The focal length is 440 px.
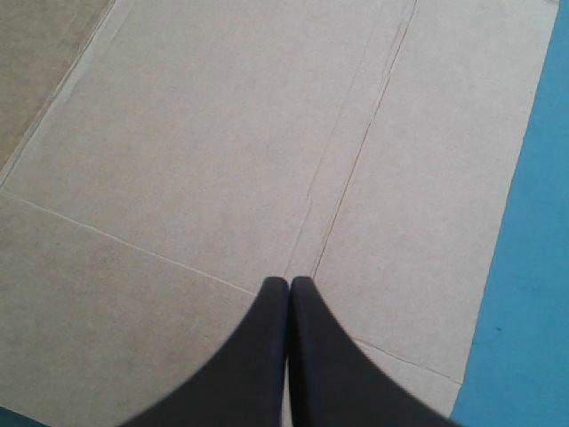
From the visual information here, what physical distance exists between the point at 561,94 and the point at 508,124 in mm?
49

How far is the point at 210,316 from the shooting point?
0.247m

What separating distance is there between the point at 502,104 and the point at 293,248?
0.175 metres

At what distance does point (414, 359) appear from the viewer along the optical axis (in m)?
0.252

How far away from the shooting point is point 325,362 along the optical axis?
0.256 ft

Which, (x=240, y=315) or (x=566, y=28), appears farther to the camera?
(x=566, y=28)

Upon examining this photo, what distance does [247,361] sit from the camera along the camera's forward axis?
0.256ft

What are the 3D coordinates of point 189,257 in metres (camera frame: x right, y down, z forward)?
(-0.054, 0.037, 0.254)

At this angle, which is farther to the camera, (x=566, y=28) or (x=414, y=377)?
(x=566, y=28)

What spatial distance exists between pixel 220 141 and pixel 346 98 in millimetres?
88

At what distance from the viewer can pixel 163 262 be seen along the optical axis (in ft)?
0.825

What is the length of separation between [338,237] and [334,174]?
4.0 centimetres

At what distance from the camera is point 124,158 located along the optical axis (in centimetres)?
26.5

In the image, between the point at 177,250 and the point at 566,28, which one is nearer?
the point at 177,250

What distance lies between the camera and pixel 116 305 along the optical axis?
243 millimetres

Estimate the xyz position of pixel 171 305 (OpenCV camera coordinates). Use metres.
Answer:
(-0.063, 0.063, 0.246)

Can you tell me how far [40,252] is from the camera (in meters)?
0.246

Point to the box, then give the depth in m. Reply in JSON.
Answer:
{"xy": [222, 132], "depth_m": 0.275}
